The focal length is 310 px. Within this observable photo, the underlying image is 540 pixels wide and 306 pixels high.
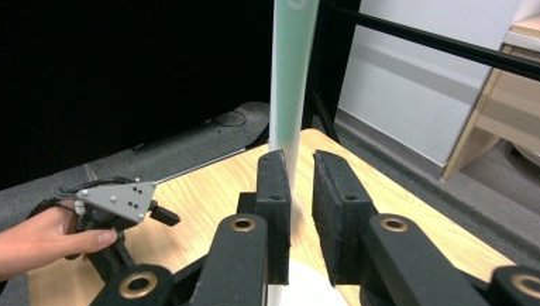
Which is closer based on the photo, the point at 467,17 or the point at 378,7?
the point at 467,17

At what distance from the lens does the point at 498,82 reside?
1235mm

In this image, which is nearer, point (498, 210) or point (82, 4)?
point (82, 4)

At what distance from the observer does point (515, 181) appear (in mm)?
1567

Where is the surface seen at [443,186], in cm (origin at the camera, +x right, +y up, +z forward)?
(87.1, -17.0, 151.8)

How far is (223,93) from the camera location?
1.819 metres

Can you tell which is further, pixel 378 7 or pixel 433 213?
pixel 378 7

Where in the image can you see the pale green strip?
[292,78]

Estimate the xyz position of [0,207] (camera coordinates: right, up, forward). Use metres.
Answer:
(-1.138, -0.233, 1.289)

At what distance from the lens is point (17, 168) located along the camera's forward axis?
1322 millimetres

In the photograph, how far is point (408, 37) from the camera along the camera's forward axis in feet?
3.682

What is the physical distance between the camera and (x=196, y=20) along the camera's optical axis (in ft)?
4.856

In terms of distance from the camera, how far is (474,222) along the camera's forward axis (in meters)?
1.335

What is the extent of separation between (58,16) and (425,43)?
1334mm

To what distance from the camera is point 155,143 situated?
1.741m

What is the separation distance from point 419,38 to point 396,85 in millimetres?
530

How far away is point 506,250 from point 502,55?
79.7 centimetres

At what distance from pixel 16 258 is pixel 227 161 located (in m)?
0.374
